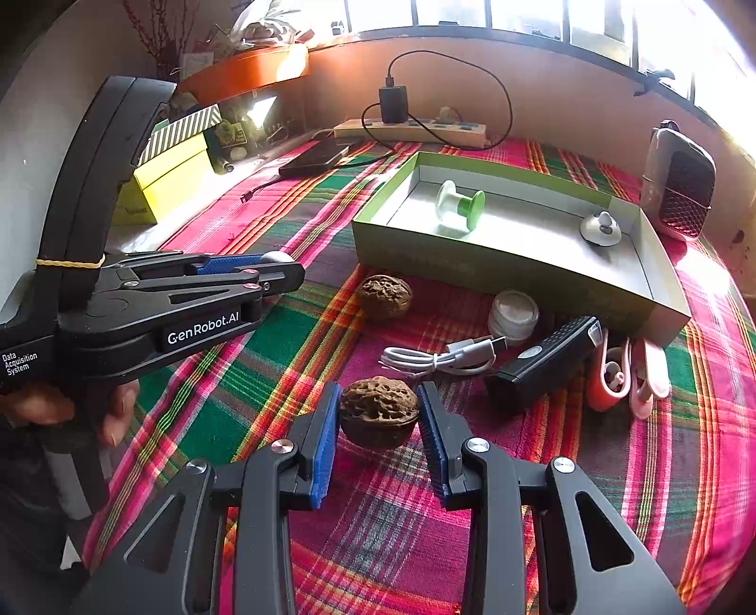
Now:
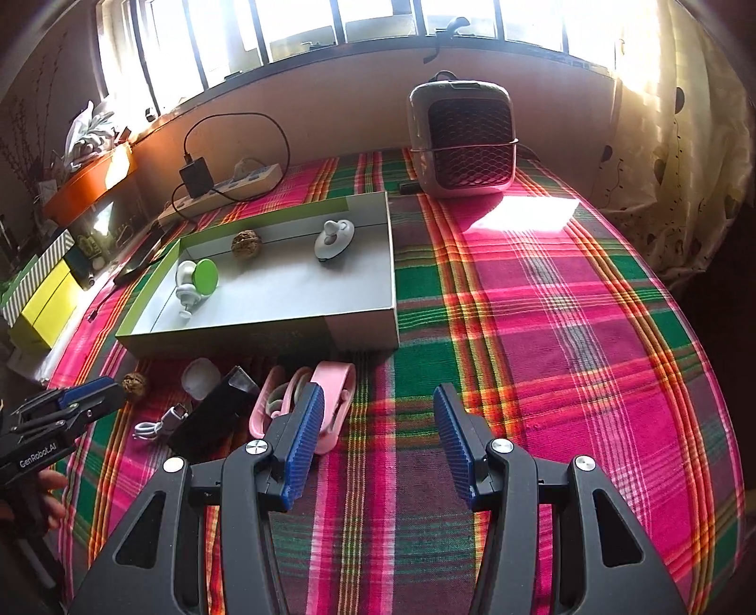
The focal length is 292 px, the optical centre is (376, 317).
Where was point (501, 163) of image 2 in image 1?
[698, 221]
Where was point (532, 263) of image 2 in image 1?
[715, 314]
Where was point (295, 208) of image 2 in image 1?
[565, 182]
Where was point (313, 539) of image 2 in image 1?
[624, 502]
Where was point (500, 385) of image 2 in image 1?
[710, 395]
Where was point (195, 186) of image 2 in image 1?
[389, 111]
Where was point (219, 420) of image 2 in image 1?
[572, 370]
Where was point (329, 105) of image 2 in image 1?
[542, 93]
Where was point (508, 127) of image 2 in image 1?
[709, 194]
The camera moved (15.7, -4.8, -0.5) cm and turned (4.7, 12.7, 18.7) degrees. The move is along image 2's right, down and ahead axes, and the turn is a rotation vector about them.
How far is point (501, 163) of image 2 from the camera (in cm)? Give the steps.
Same point in image 1: (698, 221)
Lens distortion: too large to triangulate
Depth ≈ 25.7 cm
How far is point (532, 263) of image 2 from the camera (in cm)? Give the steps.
Same point in image 1: (715, 314)
Lens distortion: too large to triangulate
Depth ≈ 20.9 cm
